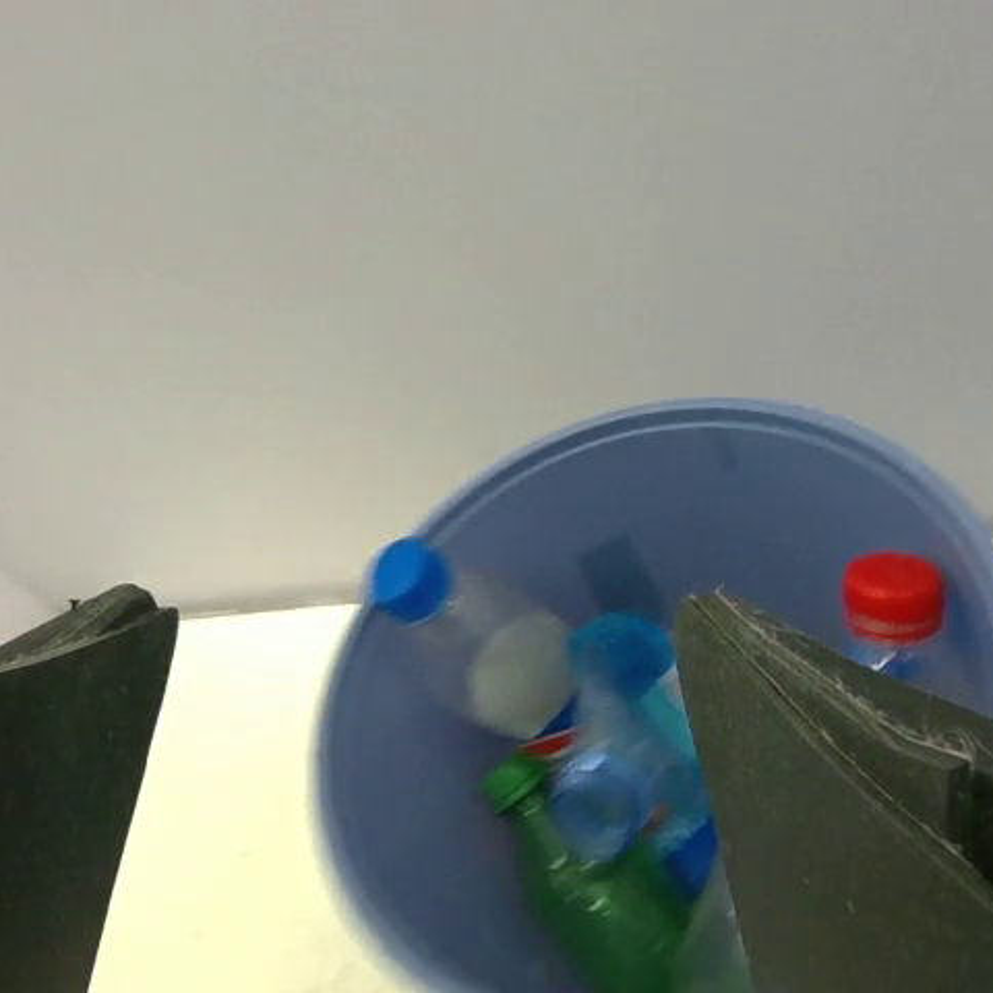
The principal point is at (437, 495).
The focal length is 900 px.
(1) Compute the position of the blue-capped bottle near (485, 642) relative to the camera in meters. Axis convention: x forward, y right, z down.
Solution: 0.390, 0.020, 0.064
